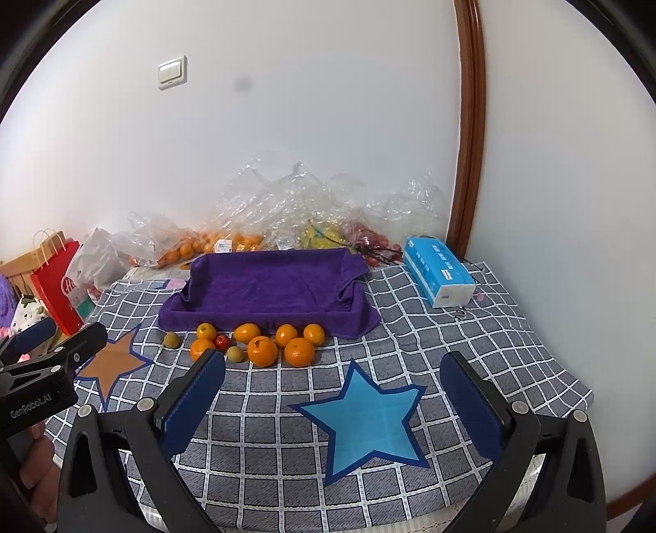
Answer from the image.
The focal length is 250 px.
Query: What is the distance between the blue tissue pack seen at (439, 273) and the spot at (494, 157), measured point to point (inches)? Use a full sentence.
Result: In the real scene, the blue tissue pack seen at (439, 273) and the spot at (494, 157) are separated by 15.1 in, point to point.
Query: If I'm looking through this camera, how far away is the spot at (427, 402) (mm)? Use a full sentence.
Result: In camera coordinates, the spot at (427, 402) has a depth of 273 mm.
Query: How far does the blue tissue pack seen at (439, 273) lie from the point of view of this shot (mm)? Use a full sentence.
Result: From the lens, the blue tissue pack seen at (439, 273) is about 414 mm away.
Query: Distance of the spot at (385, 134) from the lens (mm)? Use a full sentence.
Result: The camera is separated from the spot at (385, 134) by 560 mm.
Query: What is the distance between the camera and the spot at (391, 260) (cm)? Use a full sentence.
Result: The z-distance from the camera to the spot at (391, 260) is 56.6 cm.
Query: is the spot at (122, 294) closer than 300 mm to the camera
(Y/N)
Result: N
